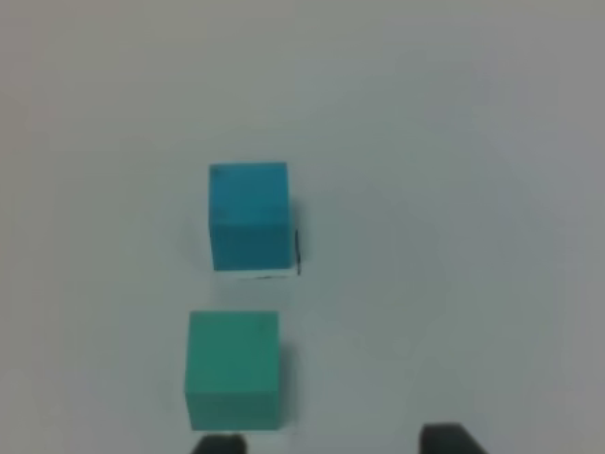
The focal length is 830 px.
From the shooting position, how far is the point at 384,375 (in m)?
0.402

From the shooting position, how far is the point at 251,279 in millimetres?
436

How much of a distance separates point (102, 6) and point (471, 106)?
0.260 metres

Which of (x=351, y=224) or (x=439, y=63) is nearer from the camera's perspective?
(x=351, y=224)

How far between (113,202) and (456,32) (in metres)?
0.264

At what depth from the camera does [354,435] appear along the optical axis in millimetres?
381

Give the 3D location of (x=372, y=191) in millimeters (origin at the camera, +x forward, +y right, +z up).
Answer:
(479, 40, 20)

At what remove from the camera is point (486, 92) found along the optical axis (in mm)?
537

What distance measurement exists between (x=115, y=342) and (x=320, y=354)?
0.101 m

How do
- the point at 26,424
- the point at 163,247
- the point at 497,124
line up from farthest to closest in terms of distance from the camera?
the point at 497,124
the point at 163,247
the point at 26,424

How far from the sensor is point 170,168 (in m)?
0.487

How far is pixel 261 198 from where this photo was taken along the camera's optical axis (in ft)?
1.366

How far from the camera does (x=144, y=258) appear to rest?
17.45 inches

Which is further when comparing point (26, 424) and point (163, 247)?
point (163, 247)

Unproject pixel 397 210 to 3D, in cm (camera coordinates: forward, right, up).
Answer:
(47.1, 5.3, 0.9)

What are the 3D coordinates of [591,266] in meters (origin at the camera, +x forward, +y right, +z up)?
(0.448, 0.154, -0.021)

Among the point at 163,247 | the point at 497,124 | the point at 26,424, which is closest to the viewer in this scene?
the point at 26,424

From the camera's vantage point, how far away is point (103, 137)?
1.642ft

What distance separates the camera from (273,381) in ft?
1.169

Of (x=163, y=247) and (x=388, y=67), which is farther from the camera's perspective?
(x=388, y=67)

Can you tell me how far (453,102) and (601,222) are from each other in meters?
0.121

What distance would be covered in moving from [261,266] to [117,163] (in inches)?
4.53

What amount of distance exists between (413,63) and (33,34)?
251 millimetres
